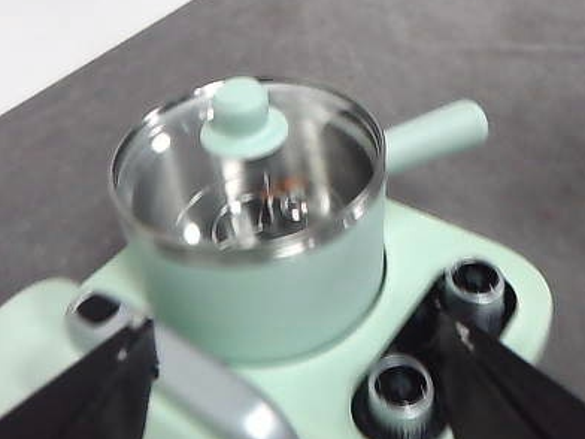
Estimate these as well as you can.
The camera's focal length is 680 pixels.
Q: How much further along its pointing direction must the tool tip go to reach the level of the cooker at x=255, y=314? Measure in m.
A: 0.20 m.
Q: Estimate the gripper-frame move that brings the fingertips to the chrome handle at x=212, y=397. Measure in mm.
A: 37 mm to the left; 122 mm down; 135 mm forward.
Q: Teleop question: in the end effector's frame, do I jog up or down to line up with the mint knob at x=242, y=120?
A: Down.
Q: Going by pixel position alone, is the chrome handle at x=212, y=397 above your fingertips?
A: No.
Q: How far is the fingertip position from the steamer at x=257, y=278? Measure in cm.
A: 22 cm.
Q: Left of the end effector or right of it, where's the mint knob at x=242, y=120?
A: Left.
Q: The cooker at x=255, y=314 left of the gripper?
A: Yes.
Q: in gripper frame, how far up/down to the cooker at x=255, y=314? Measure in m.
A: 0.12 m down.
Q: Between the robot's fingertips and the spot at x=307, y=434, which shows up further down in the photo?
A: The spot at x=307, y=434.
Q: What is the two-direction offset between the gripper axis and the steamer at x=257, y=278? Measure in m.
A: 0.02 m to the left; 0.10 m down.
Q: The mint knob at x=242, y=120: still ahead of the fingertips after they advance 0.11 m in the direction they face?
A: Yes.
